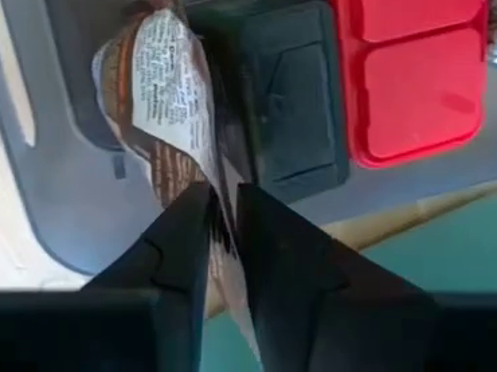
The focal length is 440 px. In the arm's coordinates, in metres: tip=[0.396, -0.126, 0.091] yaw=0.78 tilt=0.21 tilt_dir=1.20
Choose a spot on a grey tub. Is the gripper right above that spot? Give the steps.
Grey tub: pixel (12, 77)
Where the gripper would land: (166, 109)
Offset right in the picture ≈ -0.067 m
Offset up in the picture ≈ 0.017 m
Picture right, in the arm's axes = (cos(yaw), sin(yaw)) = (cos(0.78), sin(0.78)) = (0.711, 0.703)
Picture up, in the arm's axes = (-sin(yaw), cos(yaw)) = (-0.703, 0.711)
Move = offset right × picture right + offset up × picture up = -0.067 × (0.711, 0.703) + 0.017 × (-0.703, 0.711) = (-0.060, -0.035) m
Target = tip + move = (0.396, -0.126) + (-0.060, -0.035) = (0.336, -0.161) m
Length of the move = √((-0.060)² + (-0.035)²) = 0.069 m
Lined up (within 0.02 m)? 0.069 ≥ 0.02, so no
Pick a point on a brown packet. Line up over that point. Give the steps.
Brown packet: pixel (160, 90)
Where the gripper would land: (166, 109)
Offset right in the picture ≈ -0.014 m
Offset up in the picture ≈ 0.025 m
Picture right, in the arm's axes = (cos(yaw), sin(yaw)) = (cos(0.78), sin(0.78)) = (0.711, 0.703)
Picture up, in the arm's axes = (-sin(yaw), cos(yaw)) = (-0.703, 0.711)
Move = offset right × picture right + offset up × picture up = -0.014 × (0.711, 0.703) + 0.025 × (-0.703, 0.711) = (-0.028, 0.008) m
Target = tip + move = (0.396, -0.126) + (-0.028, 0.008) = (0.368, -0.118) m
Length of the move = √((-0.028)² + 0.008²) = 0.029 m
Already lined up (within 0.02 m)? 0.029 ≥ 0.02, so no
